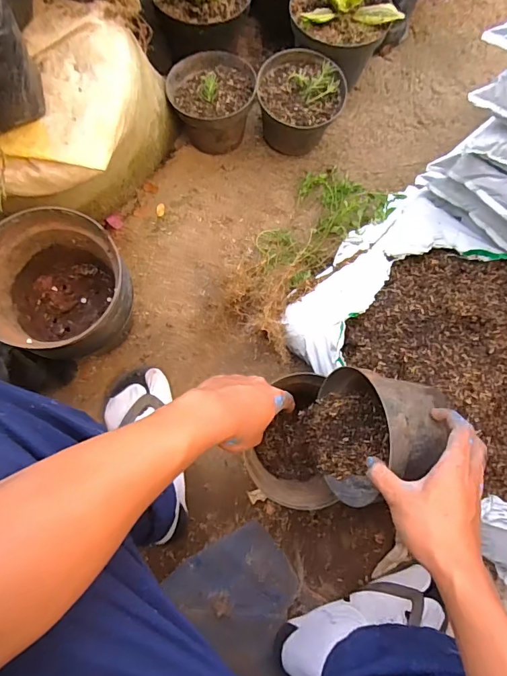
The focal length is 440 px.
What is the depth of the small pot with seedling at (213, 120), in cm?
78.8
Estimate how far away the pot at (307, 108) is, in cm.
77.7
